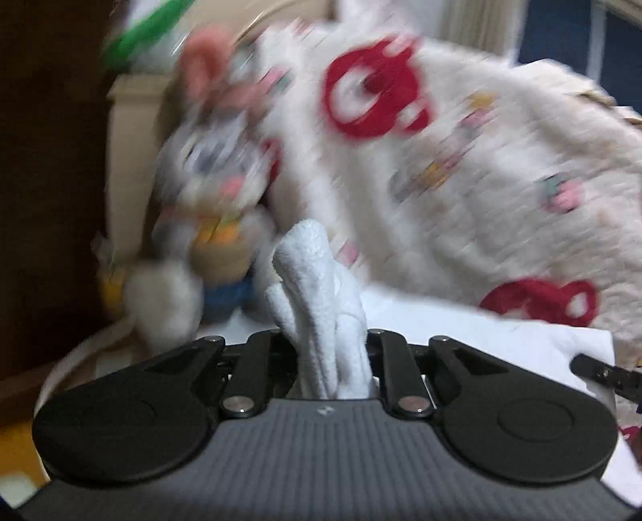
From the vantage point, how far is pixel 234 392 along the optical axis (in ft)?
0.212

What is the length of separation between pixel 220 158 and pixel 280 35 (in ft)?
1.376

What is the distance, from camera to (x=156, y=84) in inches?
15.22

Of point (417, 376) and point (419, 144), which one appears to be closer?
point (417, 376)

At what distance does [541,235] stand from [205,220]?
1.609ft

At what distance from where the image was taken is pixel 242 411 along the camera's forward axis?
58mm

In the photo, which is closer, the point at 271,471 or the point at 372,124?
the point at 271,471

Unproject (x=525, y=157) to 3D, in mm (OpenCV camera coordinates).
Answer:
(305, -137, 366)

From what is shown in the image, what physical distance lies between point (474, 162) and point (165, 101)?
50.6 centimetres

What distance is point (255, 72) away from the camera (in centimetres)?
53.8

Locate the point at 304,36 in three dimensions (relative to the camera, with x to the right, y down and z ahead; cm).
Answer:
(-4.3, -48.7, 56.7)

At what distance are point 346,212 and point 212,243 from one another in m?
0.243

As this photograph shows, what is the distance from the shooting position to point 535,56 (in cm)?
156.5

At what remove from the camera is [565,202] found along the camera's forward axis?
0.334 m

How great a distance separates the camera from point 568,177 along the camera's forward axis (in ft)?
1.094

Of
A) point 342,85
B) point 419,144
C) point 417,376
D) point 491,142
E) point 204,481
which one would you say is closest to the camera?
point 204,481

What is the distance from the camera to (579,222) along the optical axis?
32.2 centimetres

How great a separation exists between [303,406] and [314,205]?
0.472 metres

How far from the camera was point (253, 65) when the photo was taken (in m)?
0.543

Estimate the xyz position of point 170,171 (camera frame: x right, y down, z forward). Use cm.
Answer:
(-22.3, -11.3, 39.1)

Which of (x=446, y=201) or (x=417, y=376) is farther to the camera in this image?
(x=446, y=201)

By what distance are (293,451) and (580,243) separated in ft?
1.561

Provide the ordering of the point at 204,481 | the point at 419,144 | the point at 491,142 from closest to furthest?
the point at 204,481
the point at 491,142
the point at 419,144
